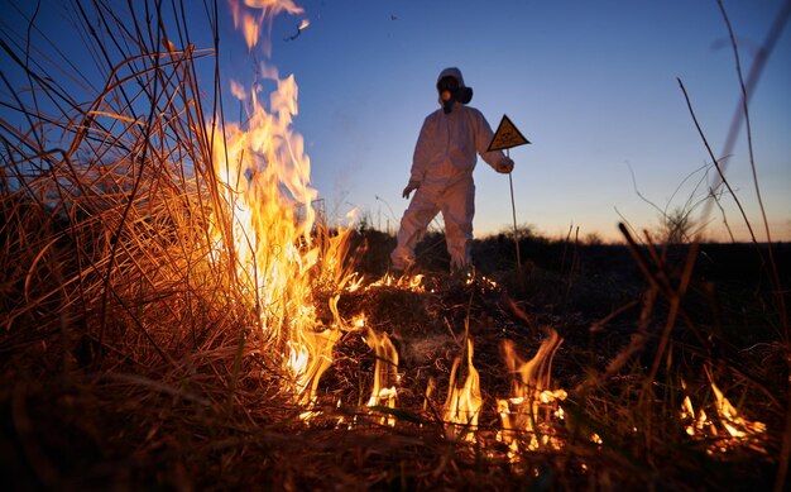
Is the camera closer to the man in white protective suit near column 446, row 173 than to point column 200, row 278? No.
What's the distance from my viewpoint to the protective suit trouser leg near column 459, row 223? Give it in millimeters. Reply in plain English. The estimated depth of the protective suit trouser leg near column 459, row 223 from the camera is 3876 mm.
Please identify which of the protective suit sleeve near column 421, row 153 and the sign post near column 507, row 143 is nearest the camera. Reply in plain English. Depth-wise, of the protective suit sleeve near column 421, row 153 and the sign post near column 507, row 143, the nearer is the sign post.
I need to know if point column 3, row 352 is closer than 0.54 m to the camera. No.
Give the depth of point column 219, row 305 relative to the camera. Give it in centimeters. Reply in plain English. The estimated depth of point column 219, row 305 from the camera is 171.8 cm.
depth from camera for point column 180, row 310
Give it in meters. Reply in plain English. Along the camera's viewing axis, point column 180, row 310 is 1.666 m out.
